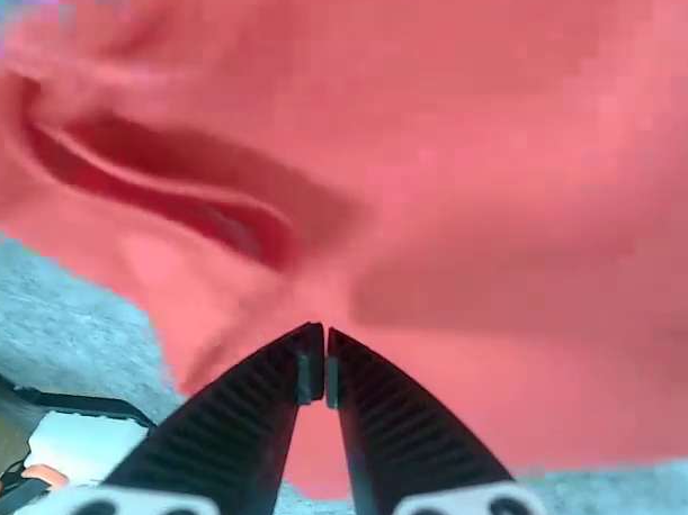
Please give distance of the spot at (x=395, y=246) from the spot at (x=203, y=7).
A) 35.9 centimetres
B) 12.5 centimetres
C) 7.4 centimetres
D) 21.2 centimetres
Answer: C)
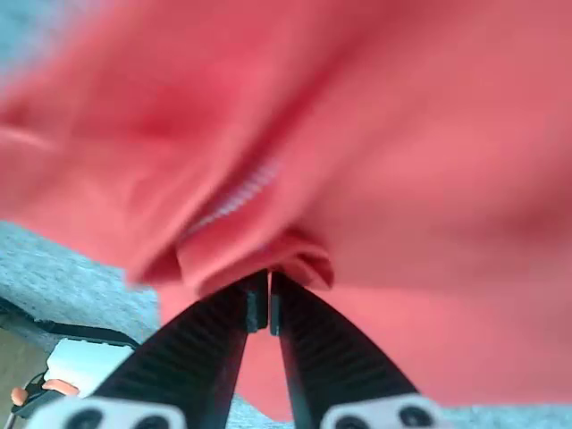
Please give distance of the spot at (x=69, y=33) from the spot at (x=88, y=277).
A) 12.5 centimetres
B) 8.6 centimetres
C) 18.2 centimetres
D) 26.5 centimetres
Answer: A)
